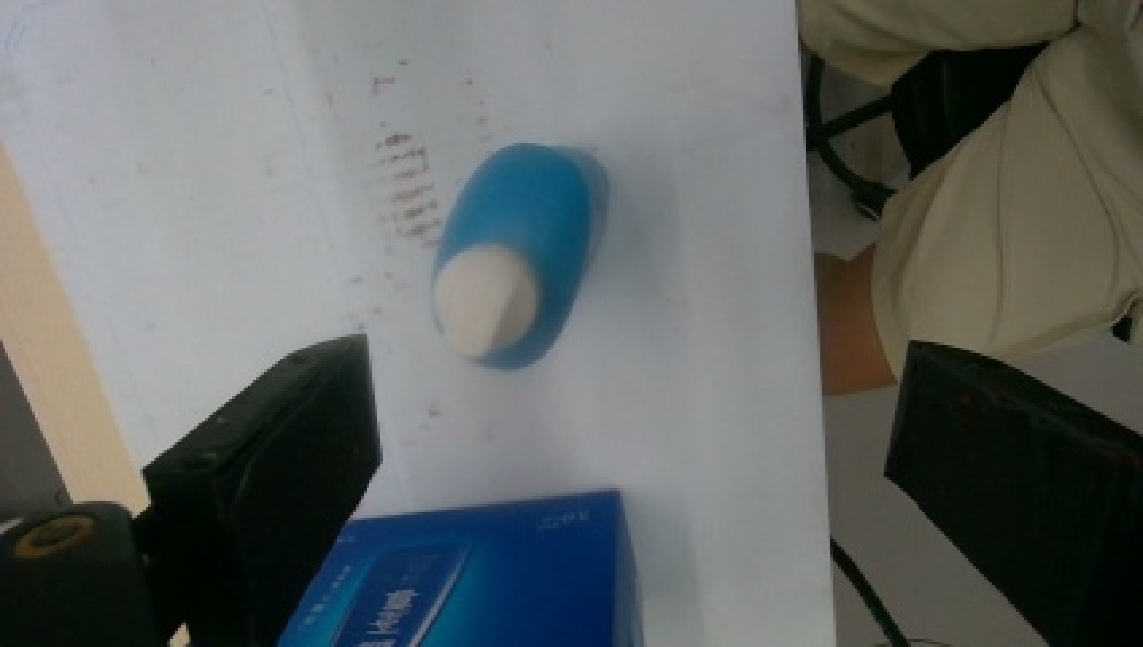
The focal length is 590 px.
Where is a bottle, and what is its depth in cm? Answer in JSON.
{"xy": [518, 270], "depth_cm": 18.6}
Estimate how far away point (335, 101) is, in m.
0.355
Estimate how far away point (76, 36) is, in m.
0.356
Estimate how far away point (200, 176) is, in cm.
37.3
